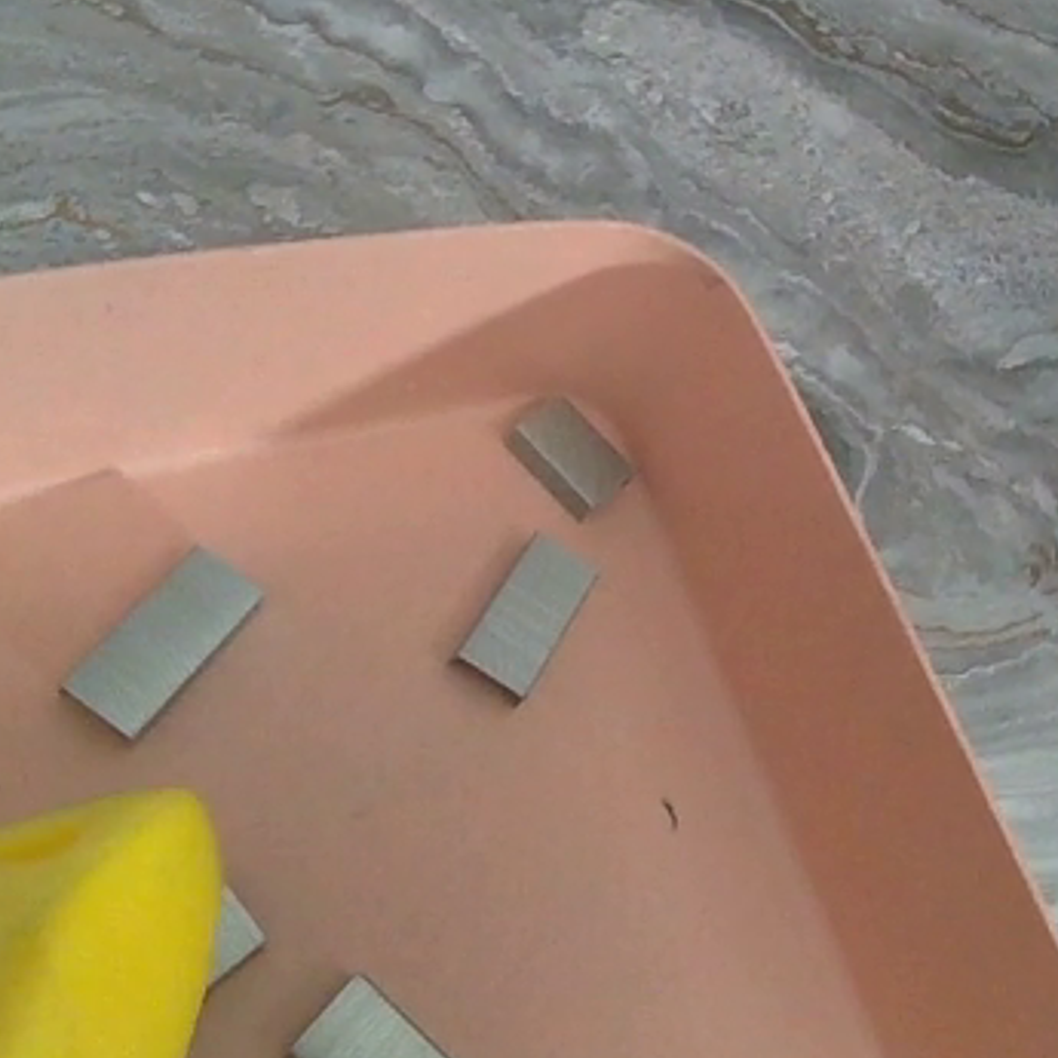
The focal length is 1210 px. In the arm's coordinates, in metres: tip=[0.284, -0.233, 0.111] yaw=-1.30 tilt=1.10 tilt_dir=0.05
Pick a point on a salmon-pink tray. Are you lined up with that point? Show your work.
Salmon-pink tray: at (887, 651)
Where the gripper would land if lowered straight down: (449, 1020)
Error right in the picture ≈ 0.050 m
Error up in the picture ≈ 0.046 m
Picture right, in the arm's axes = (cos(yaw), sin(yaw)) = (cos(-1.30), sin(-1.30)) = (0.267, -0.964)
Picture up, in the arm's axes = (-sin(yaw), cos(yaw)) = (0.964, 0.267)
Move = error right · picture right + error up · picture up = 0.050 · (0.267, -0.964) + 0.046 · (0.964, 0.267) = (0.058, -0.036) m
New position = tip + move = (0.284, -0.233) + (0.058, -0.036) = (0.342, -0.269) m
Distance to move = √(0.058² + (-0.036)²) = 0.068 m
Lined up (within 0.02 m)? 0.068 ≥ 0.02, so no
